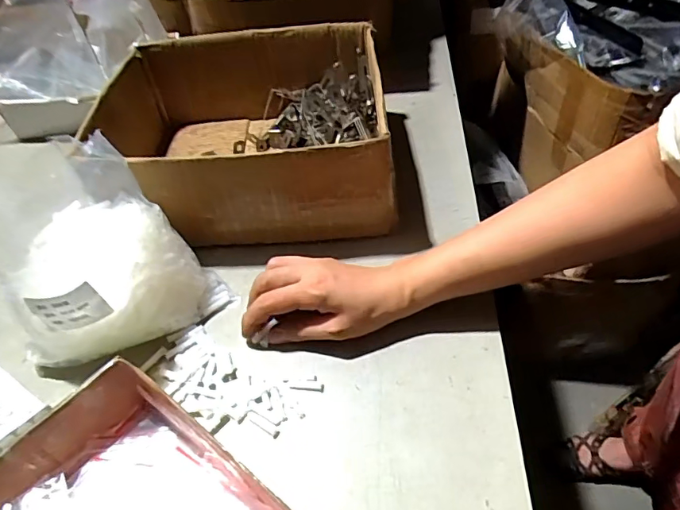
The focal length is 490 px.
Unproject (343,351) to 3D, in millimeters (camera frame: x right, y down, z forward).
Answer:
(3, 87, 444)

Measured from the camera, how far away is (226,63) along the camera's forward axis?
2.131 feet

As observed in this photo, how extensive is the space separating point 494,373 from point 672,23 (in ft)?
2.293

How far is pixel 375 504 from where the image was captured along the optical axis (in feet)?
1.175

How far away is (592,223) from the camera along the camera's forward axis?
36.9cm

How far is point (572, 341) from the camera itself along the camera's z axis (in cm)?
115.8

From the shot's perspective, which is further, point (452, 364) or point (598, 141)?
point (598, 141)

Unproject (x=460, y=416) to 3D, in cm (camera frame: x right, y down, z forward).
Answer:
(9.7, 13.0, 39.9)

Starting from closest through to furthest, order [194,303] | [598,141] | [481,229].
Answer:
[481,229] < [194,303] < [598,141]

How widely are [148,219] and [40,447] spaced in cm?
20.0

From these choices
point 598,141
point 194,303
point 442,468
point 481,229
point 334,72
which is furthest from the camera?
point 598,141

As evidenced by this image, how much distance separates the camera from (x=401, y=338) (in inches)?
17.58

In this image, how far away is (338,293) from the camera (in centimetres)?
41.7

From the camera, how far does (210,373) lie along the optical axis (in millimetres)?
440

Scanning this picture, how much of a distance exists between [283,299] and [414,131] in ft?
1.143

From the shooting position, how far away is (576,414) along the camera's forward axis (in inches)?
50.02

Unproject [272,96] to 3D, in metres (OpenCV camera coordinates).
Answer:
(-0.092, -0.217, 0.677)

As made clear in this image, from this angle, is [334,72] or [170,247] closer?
[170,247]

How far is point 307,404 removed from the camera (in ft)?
1.359

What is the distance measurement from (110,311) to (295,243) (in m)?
0.202

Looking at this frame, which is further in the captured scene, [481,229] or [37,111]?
[37,111]

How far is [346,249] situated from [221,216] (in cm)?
13.5

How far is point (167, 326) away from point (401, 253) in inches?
9.57
